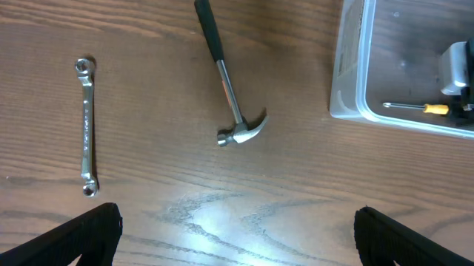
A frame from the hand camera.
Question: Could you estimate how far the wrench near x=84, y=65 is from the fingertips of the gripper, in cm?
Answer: Around 29.6 cm to the wrench near x=84, y=65.

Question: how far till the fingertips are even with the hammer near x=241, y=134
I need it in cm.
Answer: About 18.4 cm, forward only.

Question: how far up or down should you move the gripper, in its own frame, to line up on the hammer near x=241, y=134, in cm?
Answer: You'd move 5.4 cm down.

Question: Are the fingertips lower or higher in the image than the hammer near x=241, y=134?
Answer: In the image, the fingertips appear lower than the hammer near x=241, y=134.

